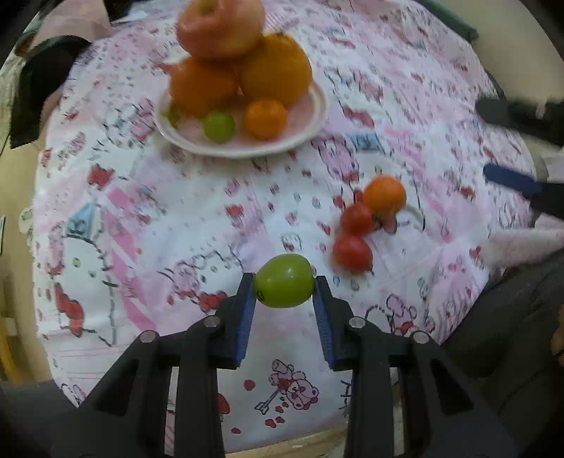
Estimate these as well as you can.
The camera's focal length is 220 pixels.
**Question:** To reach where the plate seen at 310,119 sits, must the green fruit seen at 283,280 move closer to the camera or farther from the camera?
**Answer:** farther

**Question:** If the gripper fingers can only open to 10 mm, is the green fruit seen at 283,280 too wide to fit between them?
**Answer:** yes

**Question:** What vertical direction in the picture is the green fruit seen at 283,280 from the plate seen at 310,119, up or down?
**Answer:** down

